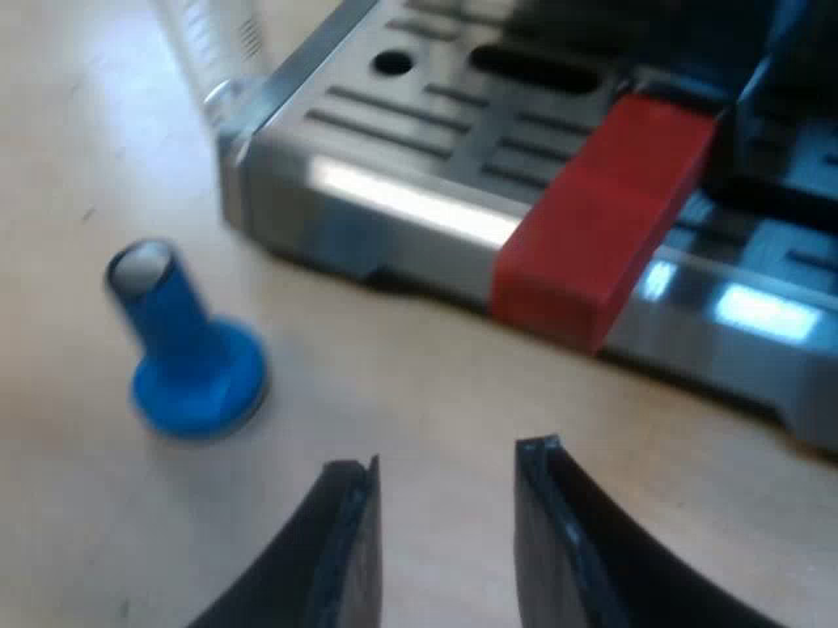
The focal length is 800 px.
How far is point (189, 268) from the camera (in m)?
0.360
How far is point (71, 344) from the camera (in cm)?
34.2
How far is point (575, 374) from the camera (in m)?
0.307
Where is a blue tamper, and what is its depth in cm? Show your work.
Pixel: (183, 348)
Edge pixels: (168, 243), (212, 434)
Apparent span = √((212 - 168)² + (434 - 243)²) = 196 px
Real span ≈ 7.4 cm
Distance = focal length × real span / apparent span = 800 × 7.4 / 196 = 30.2 cm
